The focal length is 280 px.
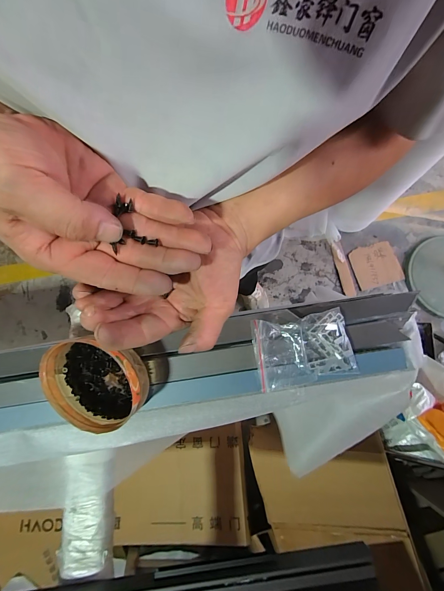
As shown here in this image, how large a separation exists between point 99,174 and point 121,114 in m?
0.043

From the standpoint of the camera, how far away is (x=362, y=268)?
1.417 meters

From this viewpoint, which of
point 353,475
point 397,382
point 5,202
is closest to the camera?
point 5,202

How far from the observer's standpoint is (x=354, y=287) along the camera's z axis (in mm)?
1388

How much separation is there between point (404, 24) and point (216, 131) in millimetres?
117

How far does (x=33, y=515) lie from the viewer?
1097mm

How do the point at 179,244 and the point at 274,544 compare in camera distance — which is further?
the point at 274,544

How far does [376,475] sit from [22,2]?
3.597 feet

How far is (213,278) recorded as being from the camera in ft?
0.747

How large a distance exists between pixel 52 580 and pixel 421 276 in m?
2.083

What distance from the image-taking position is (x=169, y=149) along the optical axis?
20.7 cm

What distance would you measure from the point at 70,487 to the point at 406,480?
49.82 inches

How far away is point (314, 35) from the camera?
0.160m

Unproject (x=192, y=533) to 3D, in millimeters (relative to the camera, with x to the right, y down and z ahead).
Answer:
(-104, 858, 1005)

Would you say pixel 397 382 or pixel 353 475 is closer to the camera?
pixel 397 382

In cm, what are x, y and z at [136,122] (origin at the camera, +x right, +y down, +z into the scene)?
(-5.9, -12.0, 19.3)

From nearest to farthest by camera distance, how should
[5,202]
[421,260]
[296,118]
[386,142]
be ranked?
[5,202], [296,118], [386,142], [421,260]

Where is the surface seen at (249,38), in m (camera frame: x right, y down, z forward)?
(0.016, -0.147, 0.160)

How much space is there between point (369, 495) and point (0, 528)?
137.3cm

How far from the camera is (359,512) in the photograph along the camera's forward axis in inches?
32.75

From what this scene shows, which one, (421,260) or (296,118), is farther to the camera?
(421,260)

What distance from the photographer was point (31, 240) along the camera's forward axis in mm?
179

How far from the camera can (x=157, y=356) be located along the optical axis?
1.275 ft
